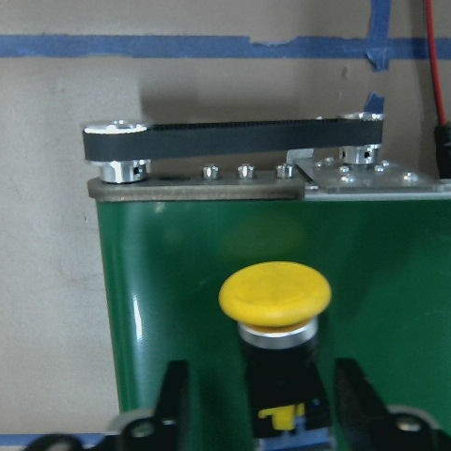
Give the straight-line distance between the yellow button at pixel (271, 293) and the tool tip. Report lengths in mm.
35
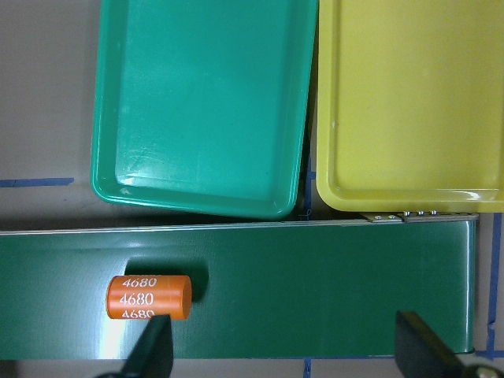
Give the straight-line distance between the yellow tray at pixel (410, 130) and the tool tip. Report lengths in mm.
364
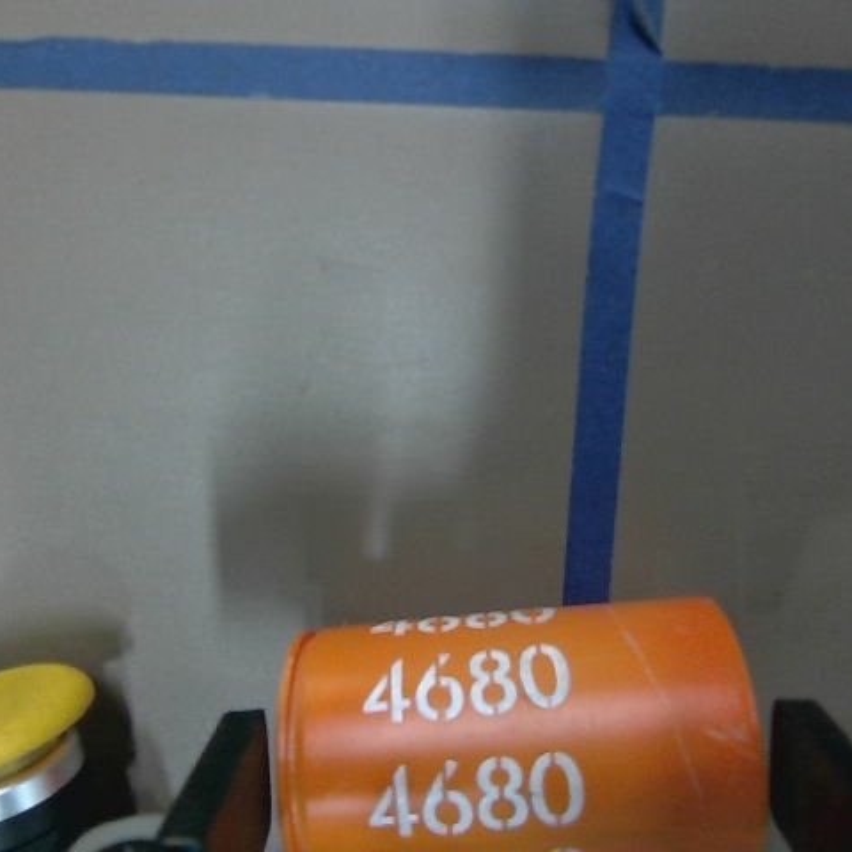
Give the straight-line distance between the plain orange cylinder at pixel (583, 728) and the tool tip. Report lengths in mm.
33
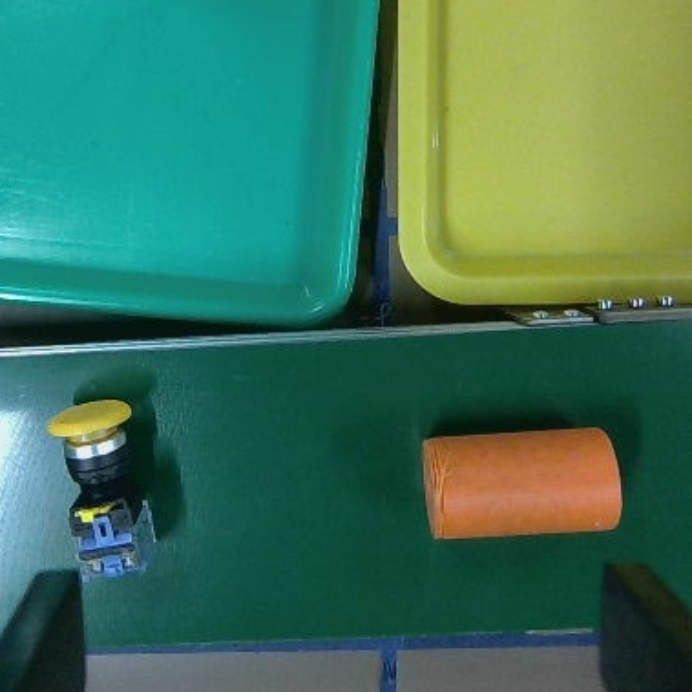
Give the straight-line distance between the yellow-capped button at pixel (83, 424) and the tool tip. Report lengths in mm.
252
